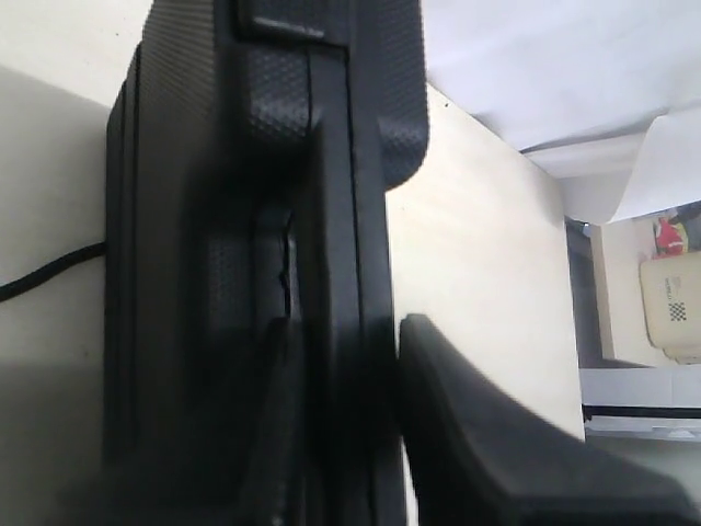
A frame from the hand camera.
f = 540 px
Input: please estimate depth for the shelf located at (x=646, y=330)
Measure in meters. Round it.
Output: around 1.06 m
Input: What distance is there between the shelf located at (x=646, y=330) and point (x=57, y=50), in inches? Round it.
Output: around 43 in
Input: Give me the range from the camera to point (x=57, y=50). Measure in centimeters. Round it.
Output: around 29 cm
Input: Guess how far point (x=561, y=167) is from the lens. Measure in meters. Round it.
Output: around 0.71 m
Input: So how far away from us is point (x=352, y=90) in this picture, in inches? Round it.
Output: around 4 in
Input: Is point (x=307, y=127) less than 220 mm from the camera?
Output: yes
